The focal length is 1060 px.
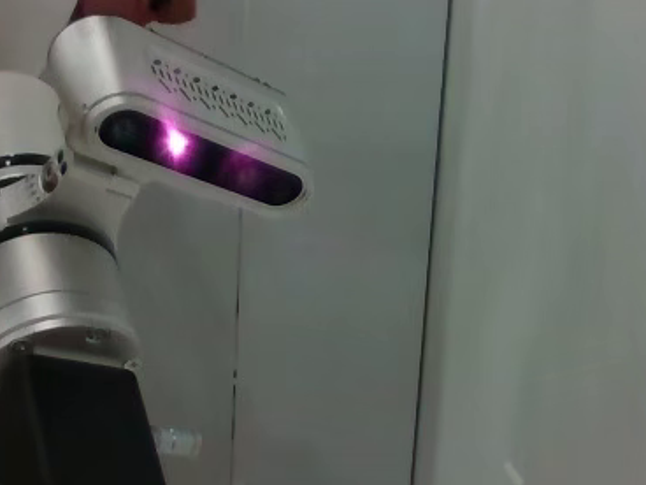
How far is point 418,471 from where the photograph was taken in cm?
179.7

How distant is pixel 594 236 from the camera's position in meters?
1.241

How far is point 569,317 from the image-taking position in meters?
1.293

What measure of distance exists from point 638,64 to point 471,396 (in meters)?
0.606

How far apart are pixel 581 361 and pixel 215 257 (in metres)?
0.637

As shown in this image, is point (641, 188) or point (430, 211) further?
point (430, 211)

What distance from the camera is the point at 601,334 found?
121.8cm

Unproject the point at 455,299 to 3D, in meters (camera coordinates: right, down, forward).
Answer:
(0.204, 0.088, 1.627)

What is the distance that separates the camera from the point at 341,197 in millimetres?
1660

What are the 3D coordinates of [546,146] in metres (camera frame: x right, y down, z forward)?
(0.287, -0.123, 1.356)

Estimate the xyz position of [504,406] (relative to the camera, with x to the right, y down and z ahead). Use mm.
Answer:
(255, 231, 1469)

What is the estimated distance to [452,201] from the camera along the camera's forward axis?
163.3cm

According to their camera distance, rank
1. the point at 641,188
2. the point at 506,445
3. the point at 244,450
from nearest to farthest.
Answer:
the point at 641,188 < the point at 506,445 < the point at 244,450

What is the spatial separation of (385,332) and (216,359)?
272mm

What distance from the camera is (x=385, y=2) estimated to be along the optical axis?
1.620 meters

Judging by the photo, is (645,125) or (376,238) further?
(376,238)

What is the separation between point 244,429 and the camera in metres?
1.726

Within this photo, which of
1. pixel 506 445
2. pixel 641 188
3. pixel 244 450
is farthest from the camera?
pixel 244 450

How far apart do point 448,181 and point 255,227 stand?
308mm

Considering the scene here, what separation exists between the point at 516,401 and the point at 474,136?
0.398 meters

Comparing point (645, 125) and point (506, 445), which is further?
point (506, 445)

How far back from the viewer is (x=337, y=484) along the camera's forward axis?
1.768 metres

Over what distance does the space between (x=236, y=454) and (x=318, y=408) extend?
0.152m
